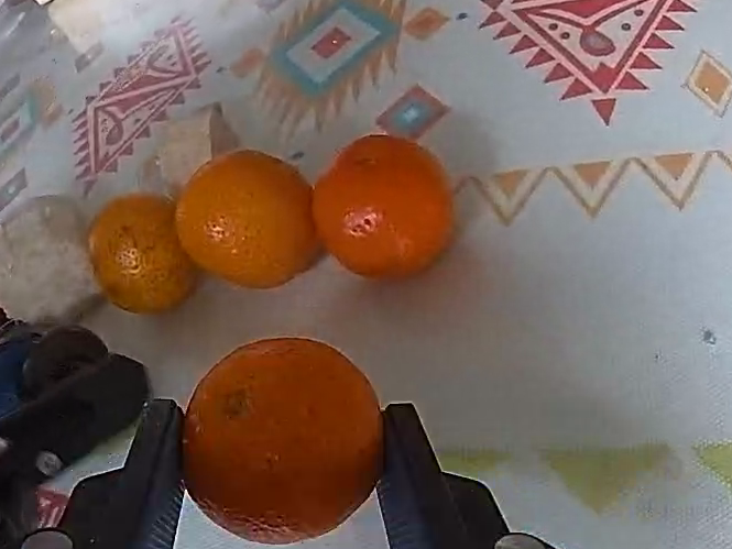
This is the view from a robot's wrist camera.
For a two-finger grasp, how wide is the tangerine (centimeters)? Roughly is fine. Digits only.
3

